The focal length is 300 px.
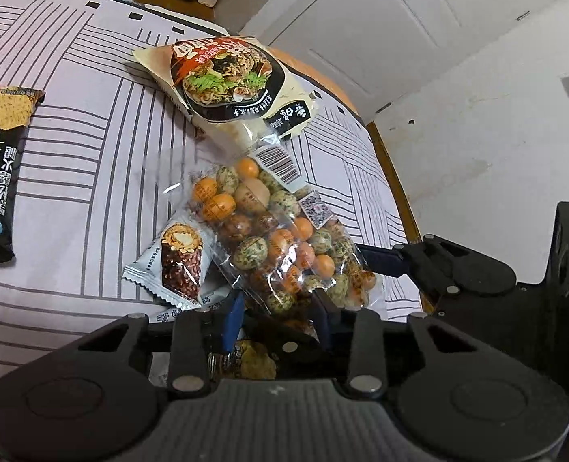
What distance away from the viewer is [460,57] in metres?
1.25

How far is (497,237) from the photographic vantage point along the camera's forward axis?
1185 mm

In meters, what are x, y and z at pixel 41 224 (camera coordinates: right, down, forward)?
(-0.133, -0.003, 0.127)

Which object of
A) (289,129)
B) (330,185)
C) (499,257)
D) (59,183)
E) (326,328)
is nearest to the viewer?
(326,328)

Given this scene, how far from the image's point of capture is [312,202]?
183 millimetres

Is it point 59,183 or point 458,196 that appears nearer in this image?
point 59,183

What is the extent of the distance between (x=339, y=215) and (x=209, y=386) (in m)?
0.27

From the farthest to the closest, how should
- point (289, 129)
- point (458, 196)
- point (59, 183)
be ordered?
point (458, 196) > point (289, 129) > point (59, 183)

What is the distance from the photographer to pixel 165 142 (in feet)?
0.68

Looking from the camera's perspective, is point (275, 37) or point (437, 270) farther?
point (275, 37)

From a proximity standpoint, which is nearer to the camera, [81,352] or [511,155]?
[81,352]

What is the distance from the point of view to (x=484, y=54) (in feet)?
3.85

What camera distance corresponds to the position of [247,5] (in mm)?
1006

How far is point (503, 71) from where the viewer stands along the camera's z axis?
1.11 metres

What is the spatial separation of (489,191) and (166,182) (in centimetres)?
149.6

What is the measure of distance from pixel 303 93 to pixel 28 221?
0.888ft

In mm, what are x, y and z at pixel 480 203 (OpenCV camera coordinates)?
(957, -129, 1257)

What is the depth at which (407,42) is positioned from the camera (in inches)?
45.97

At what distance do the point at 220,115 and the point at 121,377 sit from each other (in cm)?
20.0

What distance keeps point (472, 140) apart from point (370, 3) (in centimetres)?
83.0

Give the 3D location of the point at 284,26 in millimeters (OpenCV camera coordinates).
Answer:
(5, -825, 1024)

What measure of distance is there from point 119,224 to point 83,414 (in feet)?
0.45

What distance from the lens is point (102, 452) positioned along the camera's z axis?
0.04 metres
